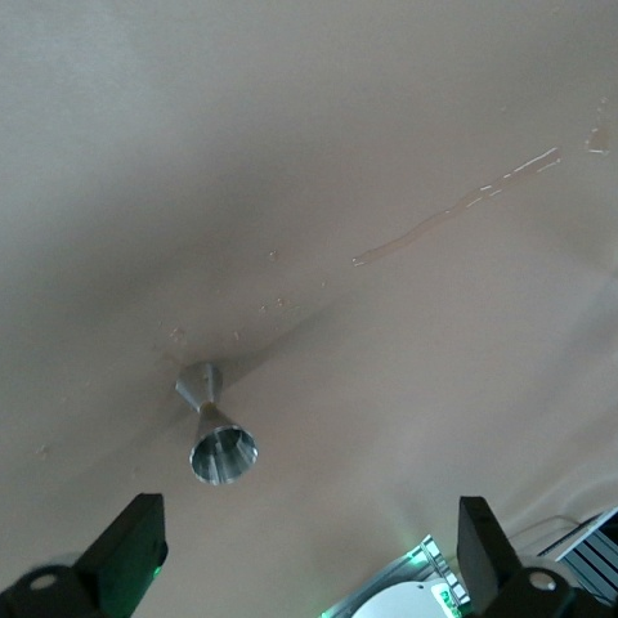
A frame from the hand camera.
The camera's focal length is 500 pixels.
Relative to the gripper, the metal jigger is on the left.
